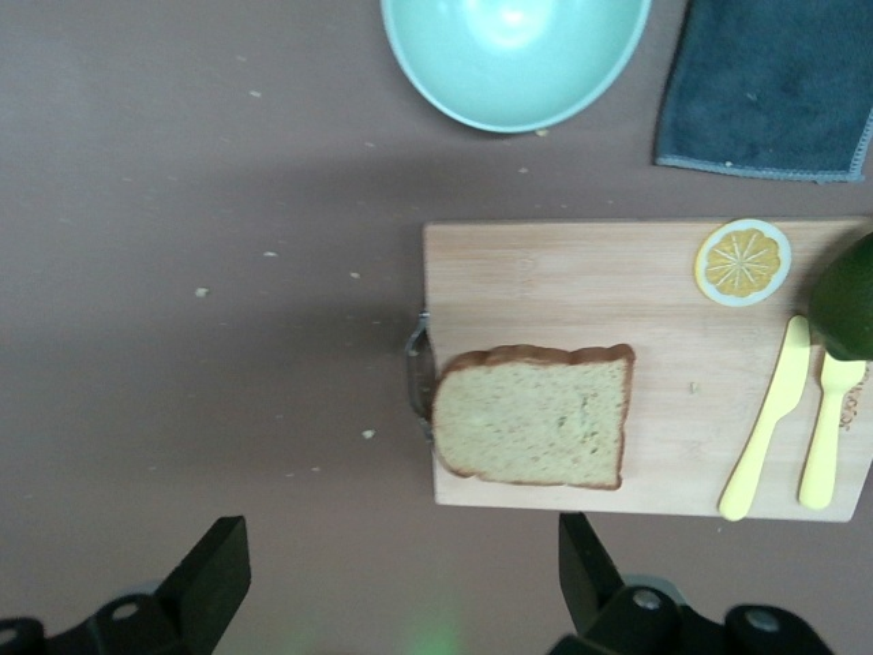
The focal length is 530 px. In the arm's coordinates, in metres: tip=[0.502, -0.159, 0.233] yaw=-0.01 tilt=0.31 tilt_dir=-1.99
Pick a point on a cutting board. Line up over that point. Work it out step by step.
Cutting board: pixel (641, 369)
Spot straight below the gripper: (460, 292)
Gap right in the picture ≈ 0.131 m
Gap up in the picture ≈ -0.054 m
Picture right, in the arm's axes = (cos(yaw), sin(yaw)) = (cos(-0.01), sin(-0.01)) = (1.000, -0.010)
Picture up, in the arm's axes = (-sin(yaw), cos(yaw)) = (0.010, 1.000)
Move = gap right × picture right + gap up × picture up = 0.131 × (1.000, -0.010) + (-0.054) × (0.010, 1.000) = (0.130, -0.055) m
Goal = tip + move = (0.502, -0.159) + (0.130, -0.055) = (0.632, -0.214) m
Length of the move = √(0.130² + (-0.055)²) = 0.141 m
Lined up before the move (within 0.02 m)? 0.141 ≥ 0.02, so no
